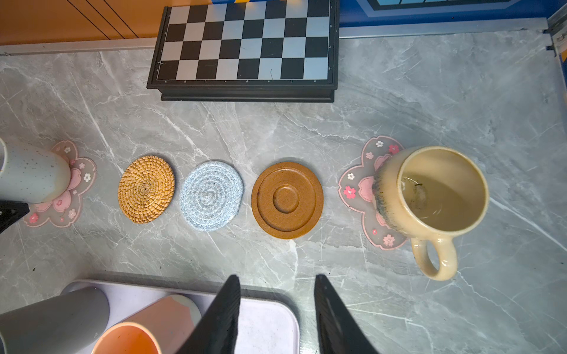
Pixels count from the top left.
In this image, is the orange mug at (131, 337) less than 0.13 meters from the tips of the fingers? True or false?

false

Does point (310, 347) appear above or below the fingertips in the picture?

below

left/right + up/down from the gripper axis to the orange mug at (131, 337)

left by 0.182 meters, then down by 0.203 meters

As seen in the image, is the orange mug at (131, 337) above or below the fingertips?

below

